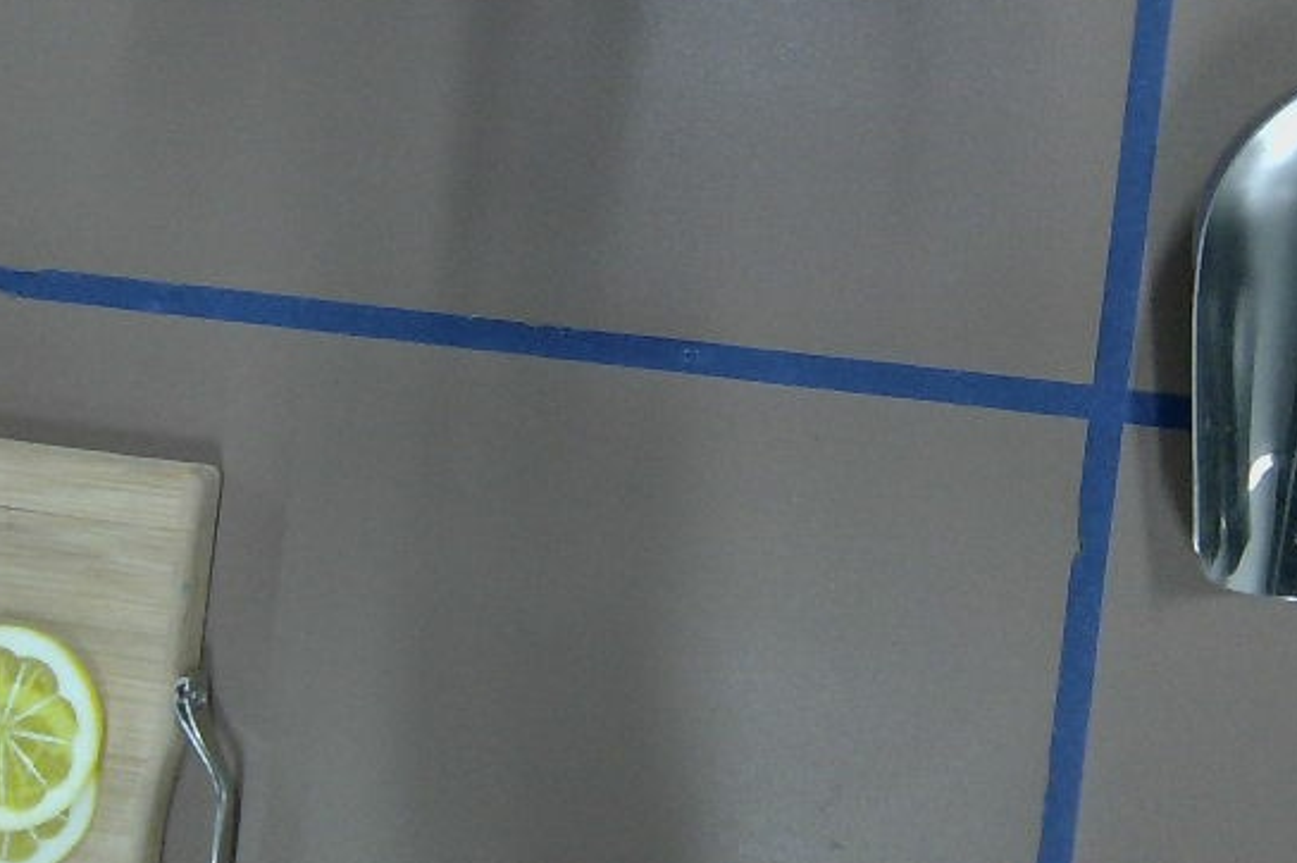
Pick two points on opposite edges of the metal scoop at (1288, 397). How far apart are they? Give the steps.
True size ~ 13.2 cm
Edge pixels: (1288, 98), (1288, 597)
Apparent size = 597 - 98 = 499 px
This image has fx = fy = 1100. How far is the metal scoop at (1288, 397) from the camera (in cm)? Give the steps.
Distance = focal length * true size / apparent size = 1100 * 13.2 / 499 = 29.1 cm
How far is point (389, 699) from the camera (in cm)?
33.1
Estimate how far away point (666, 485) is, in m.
0.33
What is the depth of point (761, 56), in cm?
32.4
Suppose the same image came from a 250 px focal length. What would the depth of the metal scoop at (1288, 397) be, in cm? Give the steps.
Distance = focal length * true size / apparent size = 250 * 13.2 / 499 = 6.6 cm
